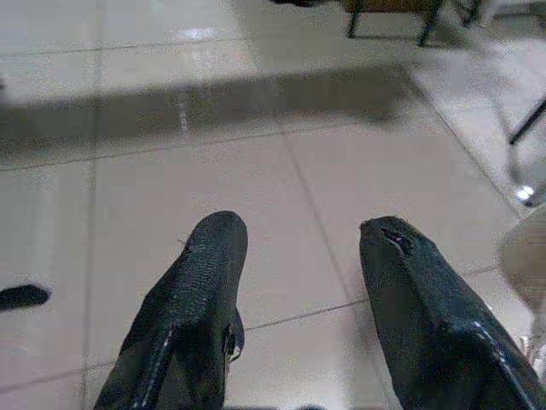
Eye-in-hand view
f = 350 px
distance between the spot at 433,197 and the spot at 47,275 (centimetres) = 94.6
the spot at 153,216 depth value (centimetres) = 82.8
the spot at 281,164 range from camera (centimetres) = 93.8
